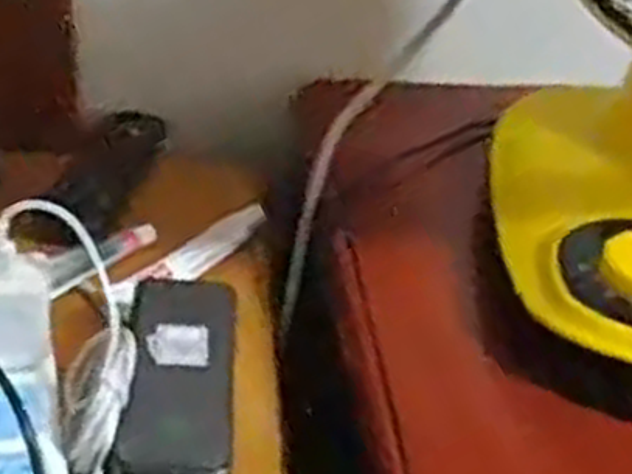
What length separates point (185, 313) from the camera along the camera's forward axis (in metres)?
0.603

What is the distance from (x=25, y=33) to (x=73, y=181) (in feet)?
0.337

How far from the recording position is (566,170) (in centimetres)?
69.1

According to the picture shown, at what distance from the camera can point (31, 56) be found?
71.8 cm

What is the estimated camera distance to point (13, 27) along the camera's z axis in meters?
0.708

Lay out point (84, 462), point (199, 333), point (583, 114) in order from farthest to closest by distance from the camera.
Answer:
point (583, 114) → point (199, 333) → point (84, 462)

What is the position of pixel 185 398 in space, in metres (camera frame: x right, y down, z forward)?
(-0.062, 0.077, 0.553)

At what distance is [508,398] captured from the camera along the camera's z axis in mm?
632

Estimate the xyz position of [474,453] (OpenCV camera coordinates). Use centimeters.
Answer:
(8.5, 11.7, 64.1)

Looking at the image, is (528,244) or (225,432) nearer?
(225,432)

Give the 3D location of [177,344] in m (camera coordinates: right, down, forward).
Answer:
(-0.069, 0.054, 0.578)

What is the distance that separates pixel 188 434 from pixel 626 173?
1.018ft

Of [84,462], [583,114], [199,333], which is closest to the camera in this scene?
[84,462]

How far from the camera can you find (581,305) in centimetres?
56.3

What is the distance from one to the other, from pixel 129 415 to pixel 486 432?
20.7cm

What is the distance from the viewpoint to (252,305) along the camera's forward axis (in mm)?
685

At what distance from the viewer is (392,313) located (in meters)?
0.654

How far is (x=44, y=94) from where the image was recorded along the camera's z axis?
73.0 centimetres

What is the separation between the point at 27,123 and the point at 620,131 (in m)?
0.368

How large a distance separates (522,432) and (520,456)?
0.040 ft

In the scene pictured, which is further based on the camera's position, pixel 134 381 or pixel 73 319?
pixel 73 319

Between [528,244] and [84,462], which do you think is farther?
[528,244]

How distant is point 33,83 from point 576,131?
33.7 cm
